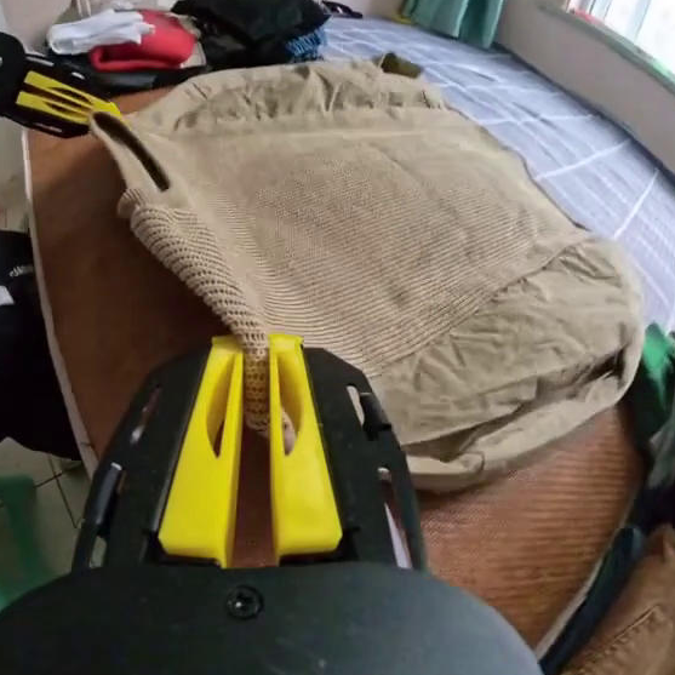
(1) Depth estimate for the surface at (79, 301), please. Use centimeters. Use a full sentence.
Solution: The camera is separated from the surface at (79, 301) by 32.2 cm.
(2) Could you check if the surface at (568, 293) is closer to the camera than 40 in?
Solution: Yes.
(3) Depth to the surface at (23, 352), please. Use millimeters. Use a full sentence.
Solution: The estimated depth of the surface at (23, 352) from the camera is 304 mm.
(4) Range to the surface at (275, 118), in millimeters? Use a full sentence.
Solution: In this image, the depth of the surface at (275, 118) is roughly 551 mm.
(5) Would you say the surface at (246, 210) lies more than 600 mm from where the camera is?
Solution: No.
